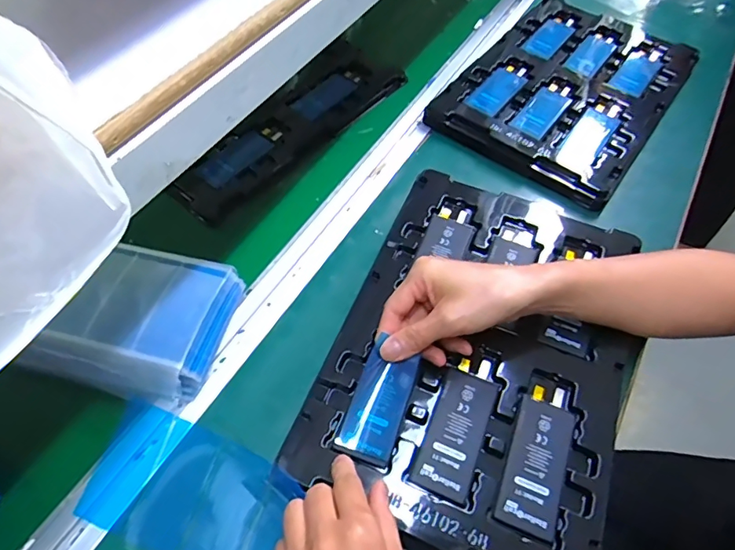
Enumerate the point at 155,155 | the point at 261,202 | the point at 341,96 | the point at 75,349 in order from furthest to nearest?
the point at 341,96, the point at 261,202, the point at 75,349, the point at 155,155

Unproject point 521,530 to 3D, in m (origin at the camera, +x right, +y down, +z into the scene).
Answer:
(0.107, 0.177, 0.336)

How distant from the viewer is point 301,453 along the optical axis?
358 millimetres

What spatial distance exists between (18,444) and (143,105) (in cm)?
42.7

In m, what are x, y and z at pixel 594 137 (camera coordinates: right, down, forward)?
(0.257, -0.156, 0.551)

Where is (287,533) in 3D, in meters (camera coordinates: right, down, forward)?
(-0.049, 0.158, 0.297)

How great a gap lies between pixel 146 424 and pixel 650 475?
1.737 feet

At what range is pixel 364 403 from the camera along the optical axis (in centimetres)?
38.3

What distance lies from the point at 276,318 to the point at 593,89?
0.481 metres

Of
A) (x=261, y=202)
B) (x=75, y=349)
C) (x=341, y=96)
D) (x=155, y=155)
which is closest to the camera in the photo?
(x=155, y=155)

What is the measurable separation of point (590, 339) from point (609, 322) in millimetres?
29

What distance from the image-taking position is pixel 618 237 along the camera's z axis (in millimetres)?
473

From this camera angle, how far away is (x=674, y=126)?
0.589m

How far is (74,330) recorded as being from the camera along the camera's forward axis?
39.3 centimetres

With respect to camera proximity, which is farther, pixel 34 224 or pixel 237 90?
pixel 237 90

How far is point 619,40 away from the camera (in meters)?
0.658

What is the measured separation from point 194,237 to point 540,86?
1.498ft

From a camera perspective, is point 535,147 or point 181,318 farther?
point 535,147

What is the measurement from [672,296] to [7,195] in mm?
434

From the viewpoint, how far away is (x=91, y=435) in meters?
0.525

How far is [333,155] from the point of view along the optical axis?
57.4 cm

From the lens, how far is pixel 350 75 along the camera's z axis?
631 mm

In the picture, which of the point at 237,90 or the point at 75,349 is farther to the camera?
the point at 75,349
